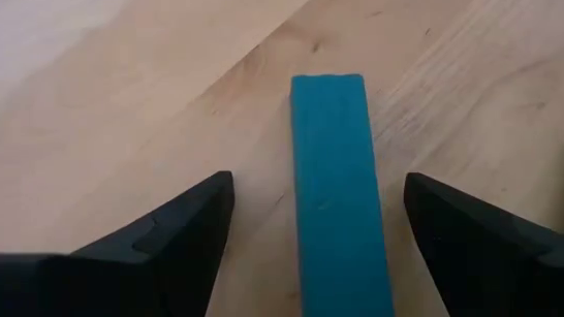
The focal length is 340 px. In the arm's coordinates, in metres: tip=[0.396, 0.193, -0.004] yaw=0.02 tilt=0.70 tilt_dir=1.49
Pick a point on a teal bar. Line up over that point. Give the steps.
Teal bar: pixel (337, 192)
Spot straight below the gripper: (318, 192)
Gap right in the image ≈ 0.002 m
Gap up in the image ≈ -0.003 m
Image right, in the arm's axes = (cos(yaw), sin(yaw)) = (cos(0.02), sin(0.02)) = (1.000, 0.020)
Image up, in the arm's axes = (-sin(yaw), cos(yaw)) = (-0.020, 1.000)
Move = gap right × image right + gap up × image up = 0.002 × (1.000, 0.020) + (-0.003) × (-0.020, 1.000) = (0.002, -0.003) m
Goal = tip + move = (0.396, 0.193) + (0.002, -0.003) = (0.398, 0.190) m
Length of the move = √(0.002² + (-0.003)²) = 0.004 m
Lined up to begin with (within 0.02 m)? 0.004 < 0.02, so yes
